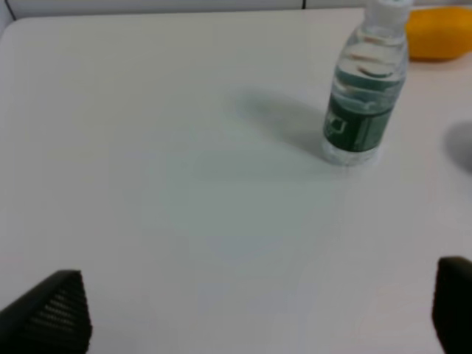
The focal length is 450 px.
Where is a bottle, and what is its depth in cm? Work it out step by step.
Pixel: (366, 88)
Opposite edges: (333, 74), (402, 87)
Size in pixels = √((402 - 333)² + (87 - 74)²) = 70 px
True size ≈ 5.6 cm
Distance = focal length × true size / size in pixels = 450 × 5.6 / 70 = 36.0 cm
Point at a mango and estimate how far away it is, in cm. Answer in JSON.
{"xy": [439, 33], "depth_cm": 50.7}
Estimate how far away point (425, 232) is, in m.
0.390
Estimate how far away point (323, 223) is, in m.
0.396
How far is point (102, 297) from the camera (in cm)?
35.3
